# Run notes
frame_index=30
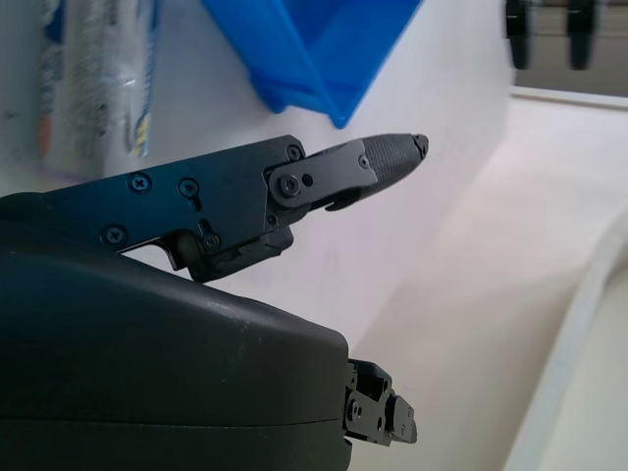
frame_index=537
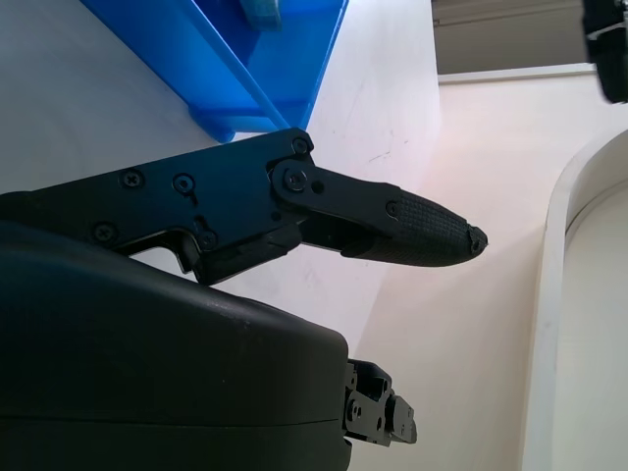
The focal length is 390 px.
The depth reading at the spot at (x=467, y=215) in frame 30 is 113.3 centimetres.
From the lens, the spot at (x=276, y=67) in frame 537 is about 29.4 centimetres away.
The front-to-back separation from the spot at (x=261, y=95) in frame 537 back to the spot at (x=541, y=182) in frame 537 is 90.0 centimetres.
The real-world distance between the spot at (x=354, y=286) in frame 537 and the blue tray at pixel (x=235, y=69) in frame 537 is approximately 40.0 centimetres.
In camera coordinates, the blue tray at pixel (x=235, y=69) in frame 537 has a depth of 20.9 centimetres.
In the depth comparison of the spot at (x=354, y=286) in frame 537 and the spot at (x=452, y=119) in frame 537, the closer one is the spot at (x=354, y=286) in frame 537.
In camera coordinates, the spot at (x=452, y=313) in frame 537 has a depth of 91.5 centimetres.
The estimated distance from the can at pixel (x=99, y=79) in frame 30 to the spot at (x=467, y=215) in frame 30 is 109.6 centimetres.
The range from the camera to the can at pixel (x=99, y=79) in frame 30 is 17.3 centimetres.
